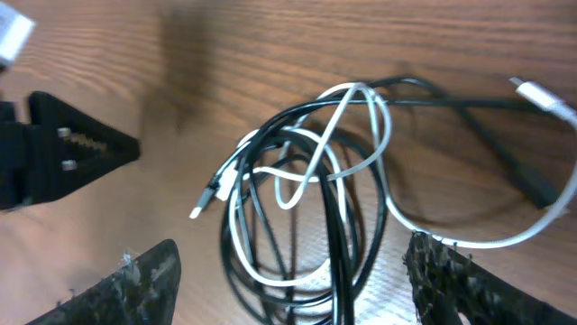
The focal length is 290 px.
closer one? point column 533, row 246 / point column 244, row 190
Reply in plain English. Between point column 533, row 246 and point column 244, row 190, the lens is nearest to point column 533, row 246.
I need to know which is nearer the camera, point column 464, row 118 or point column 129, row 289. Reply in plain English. Weighing point column 464, row 118 against point column 129, row 289 for camera distance, the nearer is point column 129, row 289.
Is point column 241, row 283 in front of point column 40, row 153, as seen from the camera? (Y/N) N.
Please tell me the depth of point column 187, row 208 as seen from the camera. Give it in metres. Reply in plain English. The estimated depth of point column 187, row 208 from the camera is 0.258 m.
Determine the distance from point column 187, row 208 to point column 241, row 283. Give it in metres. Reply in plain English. The real-world distance between point column 187, row 208 and point column 241, row 283 is approximately 0.084 m.
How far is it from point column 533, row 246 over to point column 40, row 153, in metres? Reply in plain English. The straight-line distance between point column 533, row 246 and point column 40, row 153 is 0.268 m.
